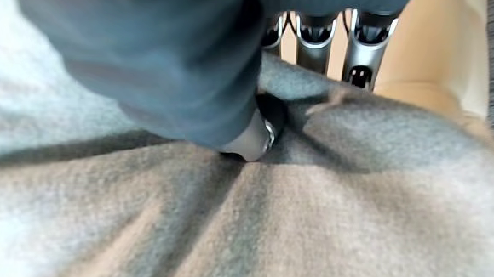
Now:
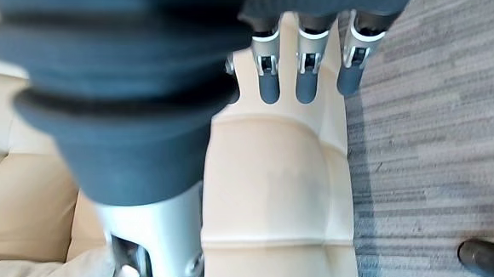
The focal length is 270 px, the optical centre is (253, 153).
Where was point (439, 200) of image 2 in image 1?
out of view
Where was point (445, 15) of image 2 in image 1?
out of view
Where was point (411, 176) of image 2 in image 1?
out of view
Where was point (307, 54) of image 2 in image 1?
moved
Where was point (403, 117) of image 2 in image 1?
out of view
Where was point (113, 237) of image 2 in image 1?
on the gripper
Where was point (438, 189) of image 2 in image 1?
out of view
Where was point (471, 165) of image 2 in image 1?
out of view
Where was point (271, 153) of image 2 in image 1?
hidden
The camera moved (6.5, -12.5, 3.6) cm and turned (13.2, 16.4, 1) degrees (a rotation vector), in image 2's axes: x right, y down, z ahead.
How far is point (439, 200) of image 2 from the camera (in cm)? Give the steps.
Same point in image 1: out of view, so can't triangulate
Depth by eye ≈ 60.6 cm
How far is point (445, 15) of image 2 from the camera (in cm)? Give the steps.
Same point in image 1: out of view, so can't triangulate
Depth by eye ≈ 68.5 cm
